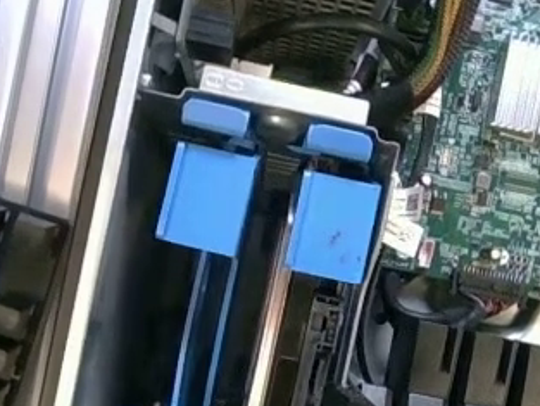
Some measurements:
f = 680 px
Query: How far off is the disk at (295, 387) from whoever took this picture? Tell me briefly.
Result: Close to 0.179 meters.
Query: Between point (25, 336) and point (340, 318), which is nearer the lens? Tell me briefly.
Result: Going with point (340, 318).
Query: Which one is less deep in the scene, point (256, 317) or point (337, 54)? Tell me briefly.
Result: Point (256, 317).
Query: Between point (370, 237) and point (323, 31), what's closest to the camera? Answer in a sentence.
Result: The nearer one is point (370, 237).
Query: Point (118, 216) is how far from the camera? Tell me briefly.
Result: 0.185 meters, roughly.
